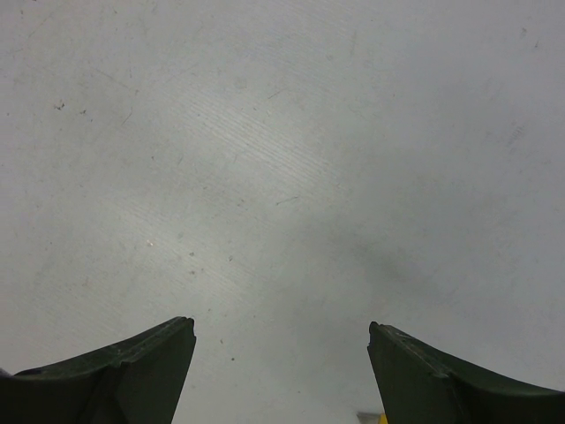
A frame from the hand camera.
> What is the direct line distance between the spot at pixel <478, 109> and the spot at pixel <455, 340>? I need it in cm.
20.2 cm
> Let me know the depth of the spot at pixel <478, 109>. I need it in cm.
That's 29.6 cm.
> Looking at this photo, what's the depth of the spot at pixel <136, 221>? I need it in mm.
Estimated at 327 mm.
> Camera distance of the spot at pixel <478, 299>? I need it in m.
Its depth is about 0.299 m.
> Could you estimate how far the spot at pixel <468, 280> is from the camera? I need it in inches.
Depth: 11.8 in.
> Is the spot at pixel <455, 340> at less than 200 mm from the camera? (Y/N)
N
